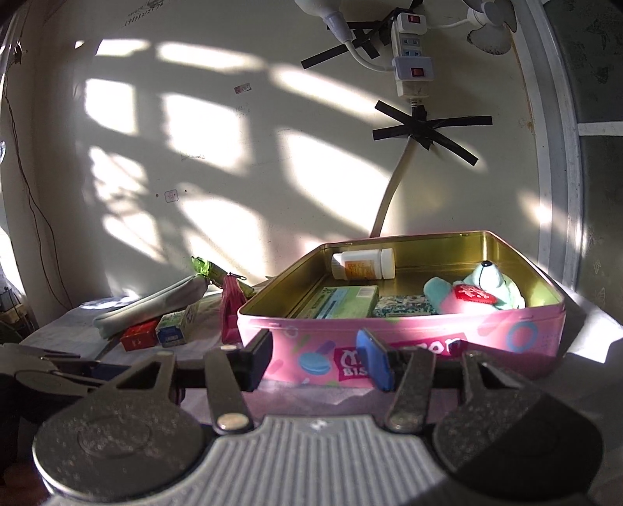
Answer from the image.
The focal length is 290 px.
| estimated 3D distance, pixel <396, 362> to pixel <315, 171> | 45.5 cm |
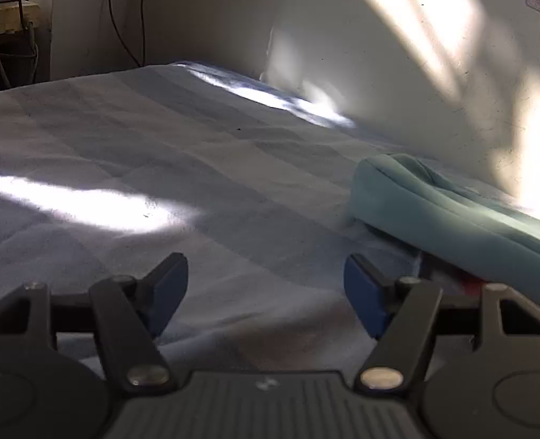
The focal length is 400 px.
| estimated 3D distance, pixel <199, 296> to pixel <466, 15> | 38.9 cm |
